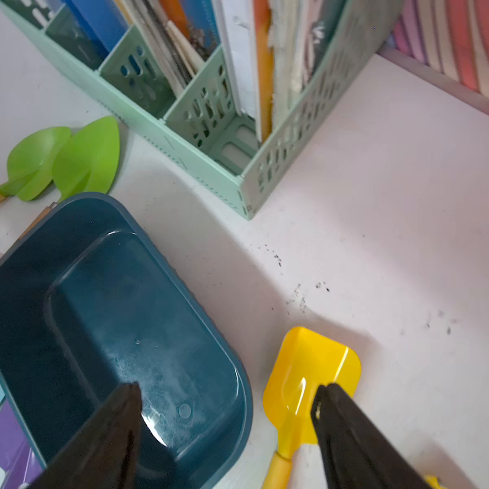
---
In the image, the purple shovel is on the left.
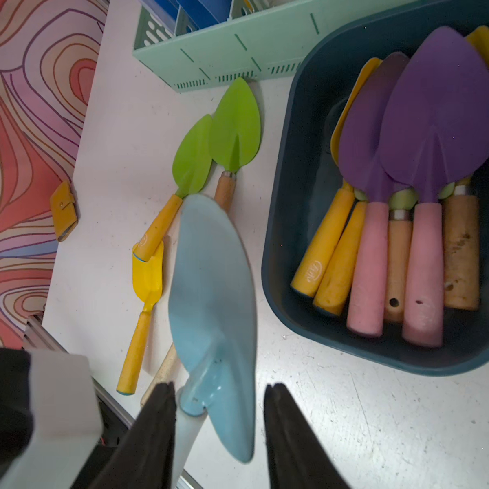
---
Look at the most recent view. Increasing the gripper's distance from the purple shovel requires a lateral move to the left.
